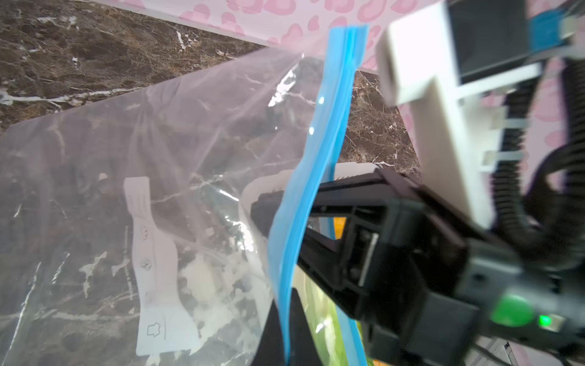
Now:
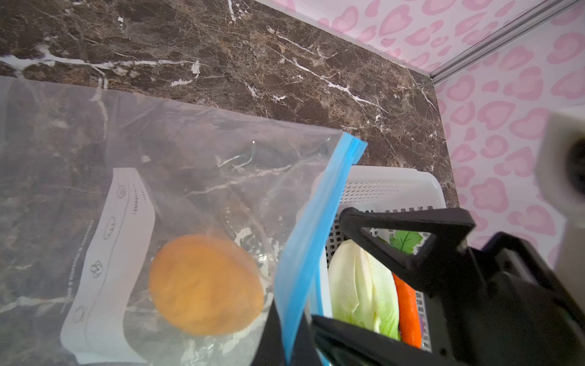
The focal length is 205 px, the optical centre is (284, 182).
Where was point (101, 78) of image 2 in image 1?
[57, 110]
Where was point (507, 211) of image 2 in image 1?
hidden
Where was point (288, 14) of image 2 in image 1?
[237, 37]
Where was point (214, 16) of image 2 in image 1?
[164, 47]
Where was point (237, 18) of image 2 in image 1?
[186, 46]
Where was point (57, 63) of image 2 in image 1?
[14, 102]
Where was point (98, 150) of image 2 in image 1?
[55, 173]
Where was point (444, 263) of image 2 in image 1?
moved
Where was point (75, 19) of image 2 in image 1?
[32, 64]
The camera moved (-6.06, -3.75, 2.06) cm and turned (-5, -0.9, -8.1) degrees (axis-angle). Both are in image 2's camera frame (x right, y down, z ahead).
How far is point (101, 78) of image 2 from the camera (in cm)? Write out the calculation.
Same point in image 1: (57, 110)
Lens distortion: small, but non-square pixels can throw off triangulation
Estimated depth ≈ 24.0 cm
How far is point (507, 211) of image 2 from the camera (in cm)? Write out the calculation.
Same point in image 1: hidden, so can't triangulate
Estimated depth ≈ 54.5 cm
